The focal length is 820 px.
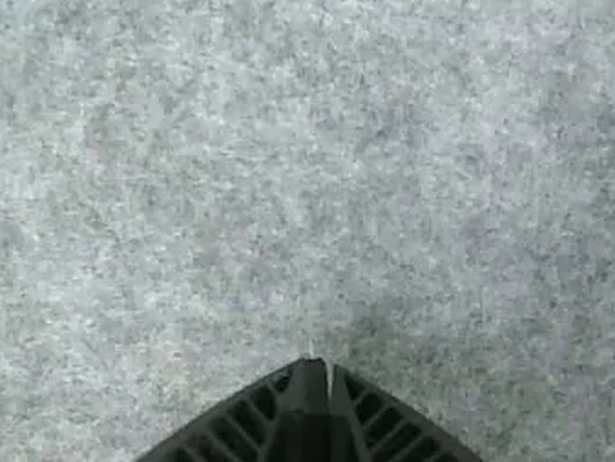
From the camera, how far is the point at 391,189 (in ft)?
0.47

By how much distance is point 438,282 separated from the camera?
5.48 inches

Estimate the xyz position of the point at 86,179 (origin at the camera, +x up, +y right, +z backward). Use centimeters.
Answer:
(0.9, -3.8, -14.8)

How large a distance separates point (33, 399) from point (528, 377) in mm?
84

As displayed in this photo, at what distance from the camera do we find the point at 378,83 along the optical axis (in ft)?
0.48

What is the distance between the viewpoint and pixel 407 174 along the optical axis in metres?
0.14

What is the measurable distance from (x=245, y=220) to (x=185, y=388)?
0.100ft

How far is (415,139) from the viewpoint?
0.14 m

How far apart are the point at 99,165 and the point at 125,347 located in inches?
1.27

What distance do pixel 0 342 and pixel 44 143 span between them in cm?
3.5

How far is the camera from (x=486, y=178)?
141 millimetres

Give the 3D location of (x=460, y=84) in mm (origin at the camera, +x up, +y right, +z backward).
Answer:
(26, 27, -144)

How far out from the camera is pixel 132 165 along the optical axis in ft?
0.48

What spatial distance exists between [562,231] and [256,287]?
54 mm

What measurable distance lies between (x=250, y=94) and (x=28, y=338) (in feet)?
0.19

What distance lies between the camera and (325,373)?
5.08 inches

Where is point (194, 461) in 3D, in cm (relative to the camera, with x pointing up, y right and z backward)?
(-2.8, -1.4, -10.2)

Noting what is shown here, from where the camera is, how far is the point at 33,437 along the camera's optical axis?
14.3 cm
